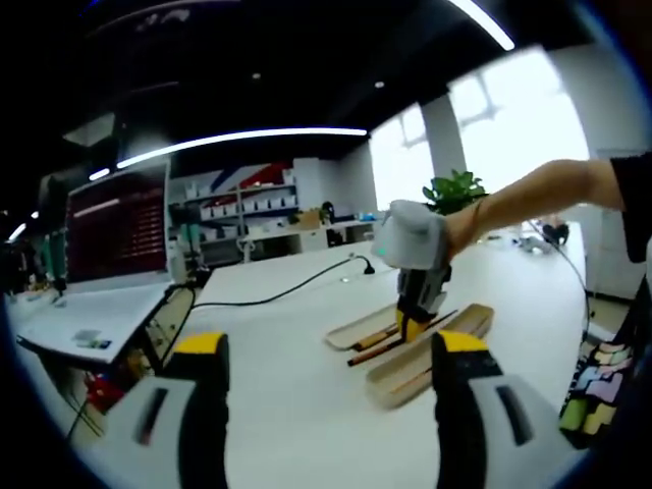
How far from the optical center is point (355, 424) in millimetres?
150

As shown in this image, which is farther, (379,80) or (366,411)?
(379,80)

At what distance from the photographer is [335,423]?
15.4cm

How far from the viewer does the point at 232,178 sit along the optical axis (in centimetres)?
457.7

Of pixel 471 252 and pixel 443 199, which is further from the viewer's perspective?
pixel 443 199

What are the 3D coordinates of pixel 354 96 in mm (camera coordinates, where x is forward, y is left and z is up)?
(2941, -371, 2412)

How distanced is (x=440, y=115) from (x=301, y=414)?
3488 mm

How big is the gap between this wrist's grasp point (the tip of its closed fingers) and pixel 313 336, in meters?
0.238

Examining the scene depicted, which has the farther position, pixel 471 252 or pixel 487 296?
pixel 471 252

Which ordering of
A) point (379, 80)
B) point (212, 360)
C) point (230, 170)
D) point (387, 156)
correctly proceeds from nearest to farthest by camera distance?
point (212, 360), point (379, 80), point (387, 156), point (230, 170)

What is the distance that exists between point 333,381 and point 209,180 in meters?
5.336

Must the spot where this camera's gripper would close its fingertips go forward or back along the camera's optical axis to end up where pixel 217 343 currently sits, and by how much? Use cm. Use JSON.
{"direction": "back", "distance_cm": 3.6}

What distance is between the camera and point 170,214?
289.7 cm

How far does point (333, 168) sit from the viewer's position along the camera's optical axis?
5.454m

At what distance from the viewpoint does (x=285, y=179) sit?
4.986 m

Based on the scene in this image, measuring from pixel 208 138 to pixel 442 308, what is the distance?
3981 millimetres

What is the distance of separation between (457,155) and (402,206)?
3.010 meters

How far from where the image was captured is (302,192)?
5127 mm

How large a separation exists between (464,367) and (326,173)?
18.456 ft

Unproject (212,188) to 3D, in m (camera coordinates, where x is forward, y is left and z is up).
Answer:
(4.400, 2.837, 1.246)

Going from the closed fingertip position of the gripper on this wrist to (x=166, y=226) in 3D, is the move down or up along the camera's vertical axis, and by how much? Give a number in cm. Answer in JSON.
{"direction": "up", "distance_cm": 7.8}

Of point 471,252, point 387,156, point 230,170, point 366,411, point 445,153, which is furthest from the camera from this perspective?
point 230,170

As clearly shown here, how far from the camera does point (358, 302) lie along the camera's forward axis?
0.454 m

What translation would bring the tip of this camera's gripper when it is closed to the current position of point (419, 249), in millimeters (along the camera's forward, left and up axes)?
(85, -94, 42)

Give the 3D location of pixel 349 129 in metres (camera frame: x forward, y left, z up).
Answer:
(3.789, -0.359, 2.196)

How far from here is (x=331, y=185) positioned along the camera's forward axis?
5.407m

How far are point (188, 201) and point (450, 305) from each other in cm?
530.1
